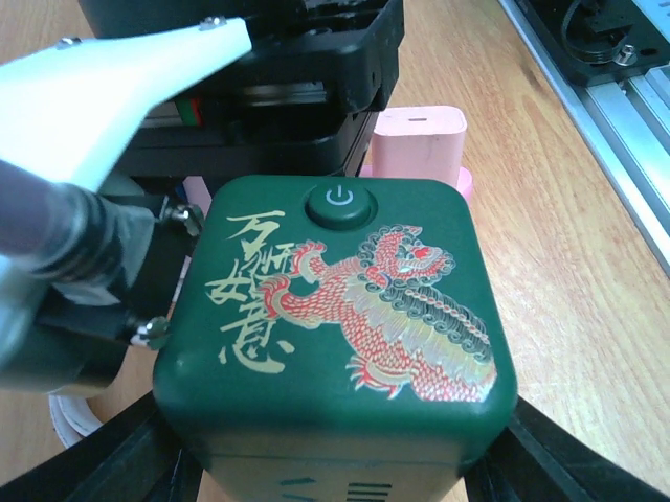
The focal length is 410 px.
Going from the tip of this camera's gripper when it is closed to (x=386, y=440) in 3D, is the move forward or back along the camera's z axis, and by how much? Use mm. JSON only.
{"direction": "back", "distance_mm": 35}

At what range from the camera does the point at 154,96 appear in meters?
0.075

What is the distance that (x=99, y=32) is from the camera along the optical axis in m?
0.095

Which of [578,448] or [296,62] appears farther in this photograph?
[296,62]

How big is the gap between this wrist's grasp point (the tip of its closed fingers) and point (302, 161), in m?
0.055

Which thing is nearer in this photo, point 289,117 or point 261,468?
point 261,468

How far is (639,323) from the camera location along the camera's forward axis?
214 millimetres

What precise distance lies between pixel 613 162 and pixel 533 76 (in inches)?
3.42

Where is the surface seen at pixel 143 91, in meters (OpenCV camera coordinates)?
(-0.034, -0.028, 0.073)

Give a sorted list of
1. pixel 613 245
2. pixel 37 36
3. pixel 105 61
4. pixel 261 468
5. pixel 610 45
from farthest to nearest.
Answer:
pixel 37 36 > pixel 610 45 > pixel 613 245 > pixel 105 61 > pixel 261 468

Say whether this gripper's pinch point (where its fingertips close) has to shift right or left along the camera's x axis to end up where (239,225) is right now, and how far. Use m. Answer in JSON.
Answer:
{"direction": "left", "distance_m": 0.019}

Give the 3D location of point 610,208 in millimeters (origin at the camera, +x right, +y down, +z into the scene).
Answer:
(168, -24, 244)

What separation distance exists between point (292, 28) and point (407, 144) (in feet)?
0.308

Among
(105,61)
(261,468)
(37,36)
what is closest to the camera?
(261,468)

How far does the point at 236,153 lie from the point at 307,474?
0.071m

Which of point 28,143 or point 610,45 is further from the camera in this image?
point 610,45

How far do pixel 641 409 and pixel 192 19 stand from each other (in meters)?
0.246

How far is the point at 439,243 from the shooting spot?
77 mm

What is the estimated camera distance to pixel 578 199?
0.249m

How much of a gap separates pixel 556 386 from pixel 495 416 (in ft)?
0.580

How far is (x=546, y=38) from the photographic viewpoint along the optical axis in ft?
0.990

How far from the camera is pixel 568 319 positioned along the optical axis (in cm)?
21.8

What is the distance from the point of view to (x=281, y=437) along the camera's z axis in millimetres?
61

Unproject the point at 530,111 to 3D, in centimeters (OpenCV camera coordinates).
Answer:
(13.8, -9.5, 28.2)

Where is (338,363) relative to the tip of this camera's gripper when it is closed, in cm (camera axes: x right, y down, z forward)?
(0.0, -1.7, -3.5)

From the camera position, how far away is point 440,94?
296mm

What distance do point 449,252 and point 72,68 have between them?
0.259 ft
